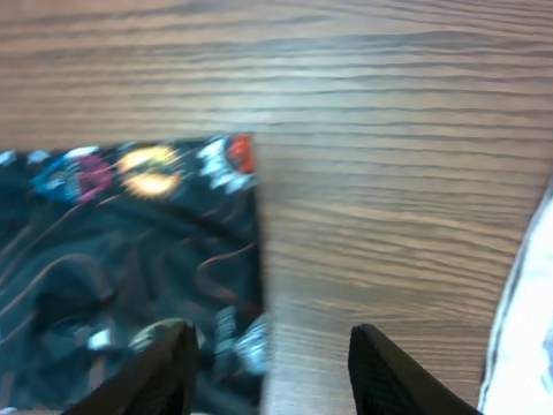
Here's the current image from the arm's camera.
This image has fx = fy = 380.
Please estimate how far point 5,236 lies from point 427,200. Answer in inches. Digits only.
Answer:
11.4
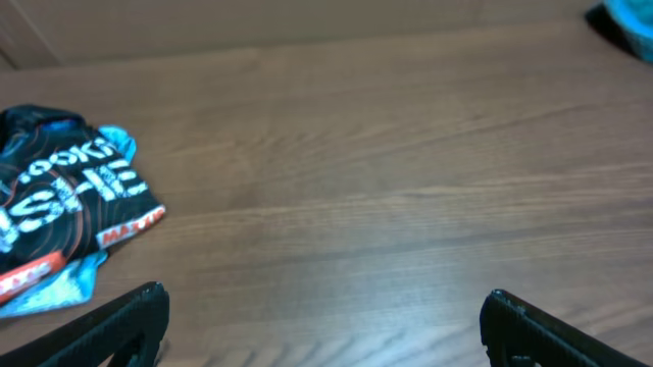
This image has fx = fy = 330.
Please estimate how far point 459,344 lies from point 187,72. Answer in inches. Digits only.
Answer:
22.7
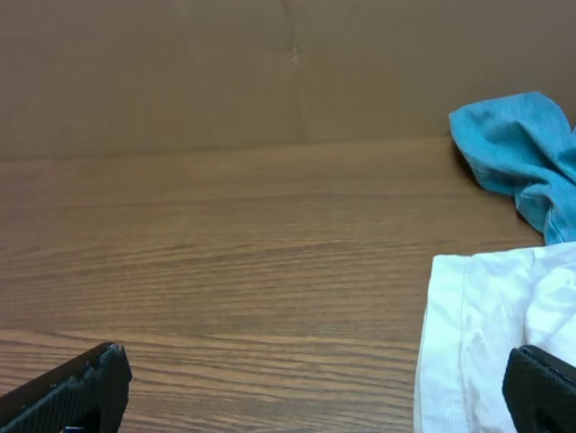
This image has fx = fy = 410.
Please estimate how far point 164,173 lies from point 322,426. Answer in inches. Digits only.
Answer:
18.0
